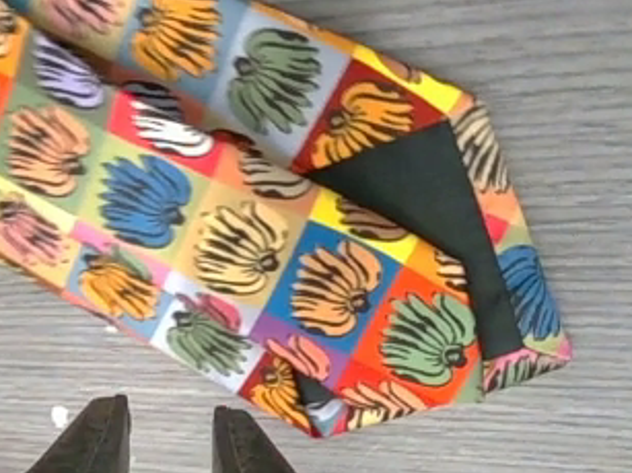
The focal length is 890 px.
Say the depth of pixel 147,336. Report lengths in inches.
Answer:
About 7.5 in
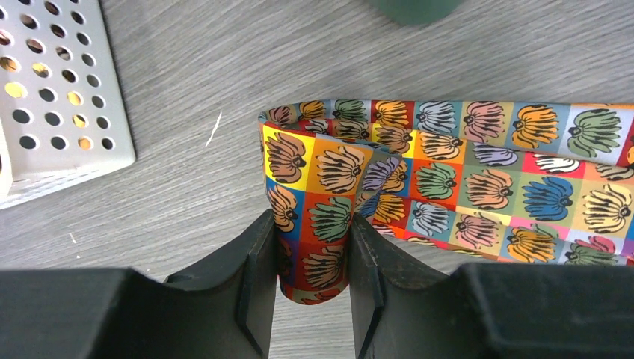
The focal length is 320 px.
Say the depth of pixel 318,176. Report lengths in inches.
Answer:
About 4.4 in
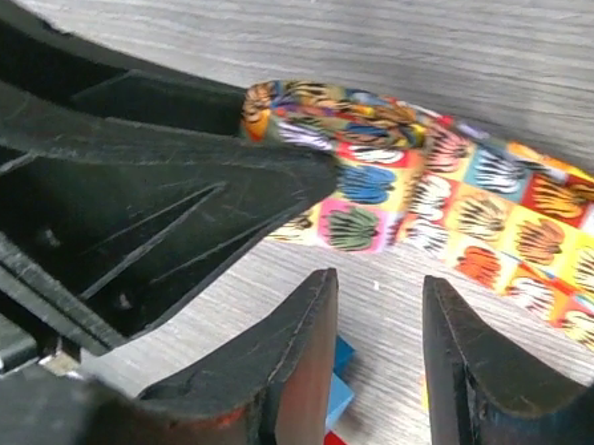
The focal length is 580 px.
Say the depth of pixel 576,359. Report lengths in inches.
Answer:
About 8.1 in
